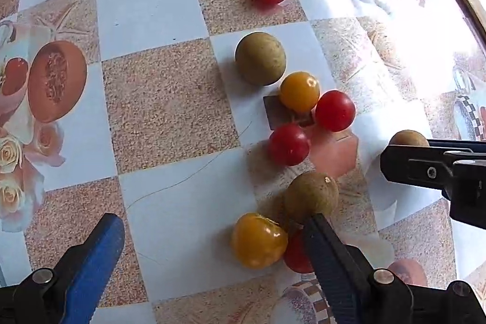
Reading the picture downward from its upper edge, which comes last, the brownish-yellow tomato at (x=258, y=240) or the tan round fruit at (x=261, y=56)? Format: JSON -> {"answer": "the brownish-yellow tomato"}
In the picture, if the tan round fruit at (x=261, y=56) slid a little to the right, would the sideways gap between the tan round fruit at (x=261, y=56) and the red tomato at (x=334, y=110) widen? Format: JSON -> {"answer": "no"}
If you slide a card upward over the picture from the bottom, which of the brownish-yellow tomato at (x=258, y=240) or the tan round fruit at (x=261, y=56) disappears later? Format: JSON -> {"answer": "the tan round fruit"}
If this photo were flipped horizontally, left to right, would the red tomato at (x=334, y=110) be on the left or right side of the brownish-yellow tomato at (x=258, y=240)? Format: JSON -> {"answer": "left"}
